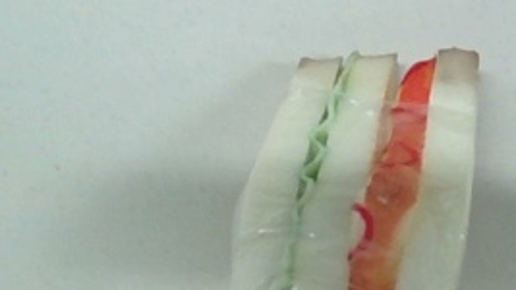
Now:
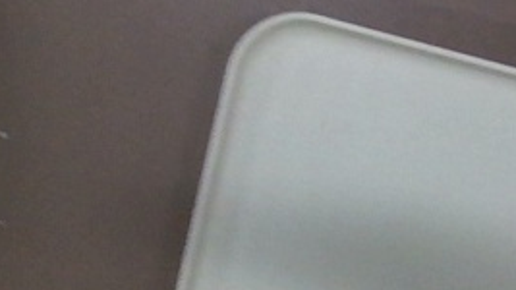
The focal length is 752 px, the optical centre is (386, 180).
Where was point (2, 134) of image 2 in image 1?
out of view
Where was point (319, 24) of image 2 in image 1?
out of view
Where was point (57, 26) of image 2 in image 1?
out of view
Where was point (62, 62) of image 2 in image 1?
out of view
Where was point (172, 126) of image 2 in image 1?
out of view
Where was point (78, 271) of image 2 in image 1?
out of view
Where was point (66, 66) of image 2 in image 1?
out of view
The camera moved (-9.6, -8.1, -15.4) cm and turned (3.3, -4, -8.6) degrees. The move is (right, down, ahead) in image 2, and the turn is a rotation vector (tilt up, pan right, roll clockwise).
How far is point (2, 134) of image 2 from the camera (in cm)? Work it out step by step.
Match in image 1: out of view, so can't triangulate
Estimated depth ≈ 36.1 cm
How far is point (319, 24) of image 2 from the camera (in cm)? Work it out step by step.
Match in image 1: out of view, so can't triangulate
Estimated depth ≈ 35.3 cm
